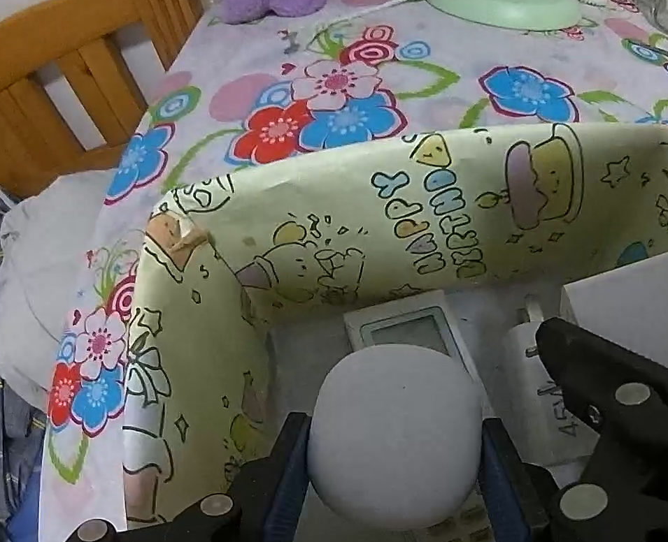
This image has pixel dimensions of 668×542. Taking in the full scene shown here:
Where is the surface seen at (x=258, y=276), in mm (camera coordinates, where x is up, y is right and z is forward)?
(-2, -29, 161)

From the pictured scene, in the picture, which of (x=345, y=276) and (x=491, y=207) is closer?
(x=491, y=207)

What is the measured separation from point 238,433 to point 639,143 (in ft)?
0.57

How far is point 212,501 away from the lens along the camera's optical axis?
0.07 metres

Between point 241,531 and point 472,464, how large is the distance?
0.06 meters

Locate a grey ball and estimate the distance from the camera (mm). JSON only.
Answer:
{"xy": [397, 437], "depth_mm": 101}

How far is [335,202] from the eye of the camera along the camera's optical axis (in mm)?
135

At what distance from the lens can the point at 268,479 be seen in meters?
0.08

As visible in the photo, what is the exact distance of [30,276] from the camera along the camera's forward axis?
35.3cm

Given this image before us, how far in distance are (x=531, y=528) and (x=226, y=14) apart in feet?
1.66

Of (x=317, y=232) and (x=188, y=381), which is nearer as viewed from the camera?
(x=188, y=381)

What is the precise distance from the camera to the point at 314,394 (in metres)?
0.18

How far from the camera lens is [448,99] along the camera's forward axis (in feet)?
0.93

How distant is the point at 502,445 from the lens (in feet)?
0.29

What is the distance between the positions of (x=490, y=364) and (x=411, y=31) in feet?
1.04

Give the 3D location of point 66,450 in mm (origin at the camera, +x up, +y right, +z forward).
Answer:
(-93, -152, 190)

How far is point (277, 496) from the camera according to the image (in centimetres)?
7.7

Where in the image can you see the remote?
(422, 336)

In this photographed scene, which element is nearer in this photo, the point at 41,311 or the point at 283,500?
the point at 283,500
